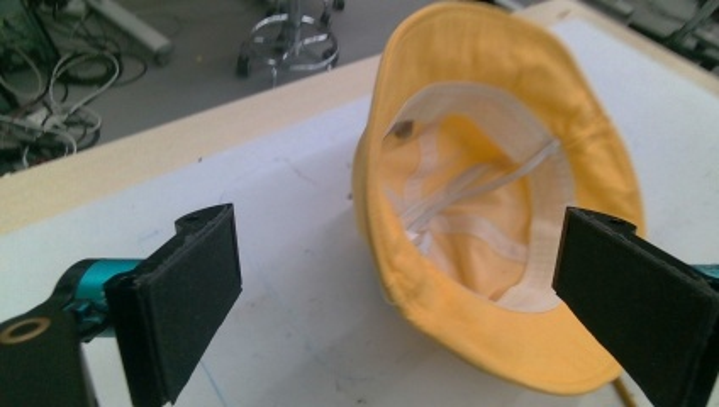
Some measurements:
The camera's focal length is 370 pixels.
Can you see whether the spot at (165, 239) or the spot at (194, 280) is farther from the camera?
The spot at (165, 239)

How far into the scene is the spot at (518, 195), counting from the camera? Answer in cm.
27.8 cm

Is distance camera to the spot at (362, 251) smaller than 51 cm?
Yep

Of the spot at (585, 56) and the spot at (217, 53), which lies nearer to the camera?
The spot at (585, 56)

